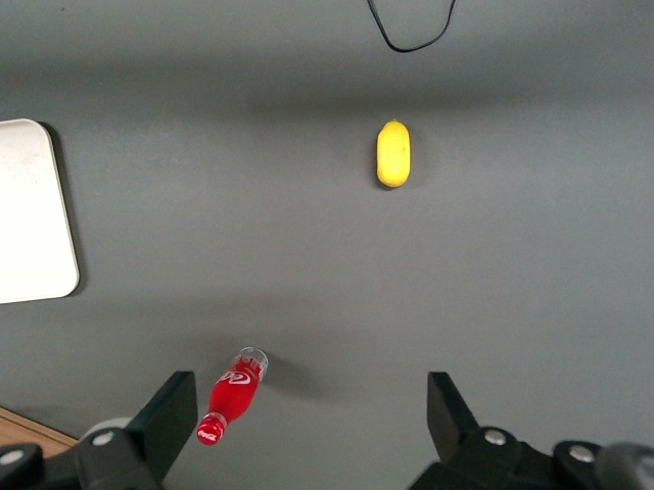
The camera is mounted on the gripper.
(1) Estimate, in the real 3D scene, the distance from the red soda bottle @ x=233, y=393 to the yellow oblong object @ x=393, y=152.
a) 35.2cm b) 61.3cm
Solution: a) 35.2cm
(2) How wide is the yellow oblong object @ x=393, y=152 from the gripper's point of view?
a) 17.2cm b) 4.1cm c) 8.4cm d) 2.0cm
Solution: b) 4.1cm
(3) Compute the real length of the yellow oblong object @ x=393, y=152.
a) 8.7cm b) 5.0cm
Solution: a) 8.7cm
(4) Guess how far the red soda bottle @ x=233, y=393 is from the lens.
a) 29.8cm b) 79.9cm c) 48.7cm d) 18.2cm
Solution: c) 48.7cm
